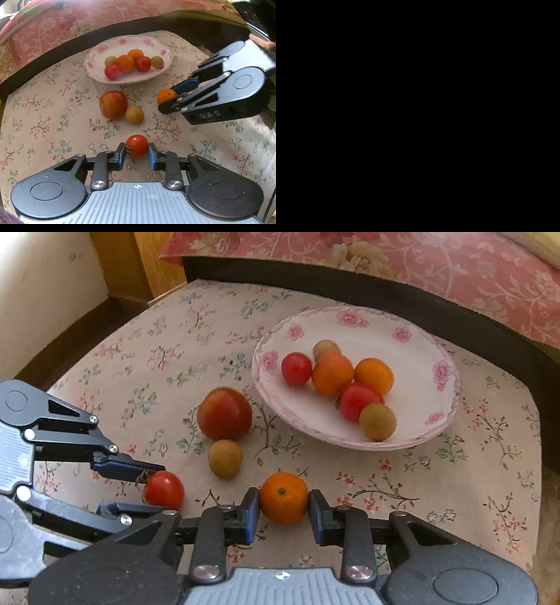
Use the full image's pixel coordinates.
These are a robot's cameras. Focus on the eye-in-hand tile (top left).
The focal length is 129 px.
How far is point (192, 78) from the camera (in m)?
0.165
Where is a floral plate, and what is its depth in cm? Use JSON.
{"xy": [96, 52], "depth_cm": 26.7}
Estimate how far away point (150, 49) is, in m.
0.278
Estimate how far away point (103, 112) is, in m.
0.179
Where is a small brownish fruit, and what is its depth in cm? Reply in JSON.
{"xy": [135, 114], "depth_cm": 18.1}
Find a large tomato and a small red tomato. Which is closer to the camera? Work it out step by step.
Large tomato: at (113, 104), depth ~ 17.5 cm
Small red tomato: at (137, 146), depth ~ 14.5 cm
Comparison: 14.5 < 17.5
Answer: small red tomato
